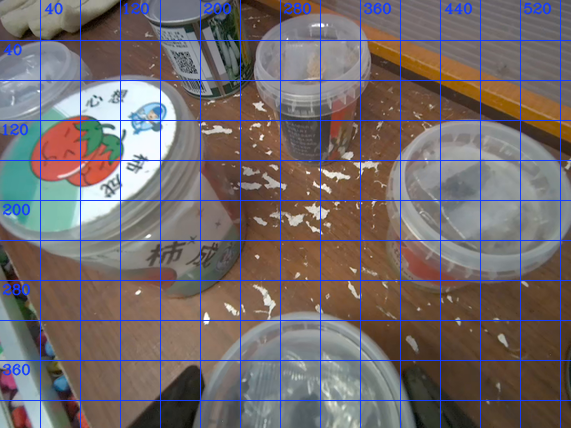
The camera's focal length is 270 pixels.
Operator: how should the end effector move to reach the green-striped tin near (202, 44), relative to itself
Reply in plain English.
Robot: To get to the green-striped tin near (202, 44): 7.8 cm left, 11.6 cm up and 18.1 cm forward.
